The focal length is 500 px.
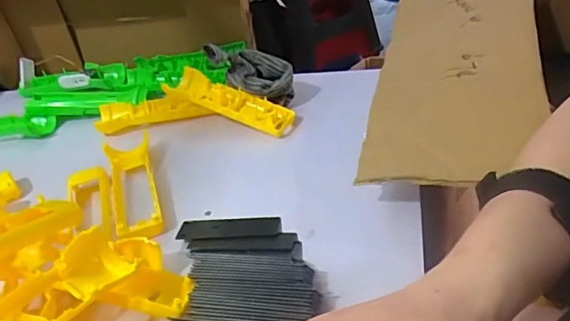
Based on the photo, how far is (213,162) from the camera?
559mm

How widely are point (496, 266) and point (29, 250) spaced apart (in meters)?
0.336

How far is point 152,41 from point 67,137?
0.829 ft

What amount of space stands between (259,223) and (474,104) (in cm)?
21.7

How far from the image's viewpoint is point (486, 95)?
435 mm

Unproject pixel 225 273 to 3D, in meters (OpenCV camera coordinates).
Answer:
(-0.046, 0.089, 0.391)

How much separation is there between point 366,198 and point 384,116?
0.078 m

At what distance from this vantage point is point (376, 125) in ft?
1.513

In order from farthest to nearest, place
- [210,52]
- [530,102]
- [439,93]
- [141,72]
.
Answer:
[141,72], [210,52], [439,93], [530,102]

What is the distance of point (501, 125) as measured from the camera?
0.405 metres

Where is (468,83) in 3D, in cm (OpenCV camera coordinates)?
(16.7, -7.0, 45.3)

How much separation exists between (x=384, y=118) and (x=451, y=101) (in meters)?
0.061

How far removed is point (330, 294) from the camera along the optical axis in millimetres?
386

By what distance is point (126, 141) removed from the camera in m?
0.631

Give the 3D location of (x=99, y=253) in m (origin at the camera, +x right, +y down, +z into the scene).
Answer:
(-0.140, 0.070, 0.379)

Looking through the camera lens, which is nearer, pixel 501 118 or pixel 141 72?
pixel 501 118

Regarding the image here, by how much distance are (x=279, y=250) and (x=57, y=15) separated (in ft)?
1.927

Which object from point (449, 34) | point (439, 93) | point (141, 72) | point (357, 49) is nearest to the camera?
point (439, 93)

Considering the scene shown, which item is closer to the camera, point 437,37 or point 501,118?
point 501,118

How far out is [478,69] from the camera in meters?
0.463

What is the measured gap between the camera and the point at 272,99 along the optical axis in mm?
610

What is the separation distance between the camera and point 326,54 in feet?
6.649

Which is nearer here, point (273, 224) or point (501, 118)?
point (501, 118)
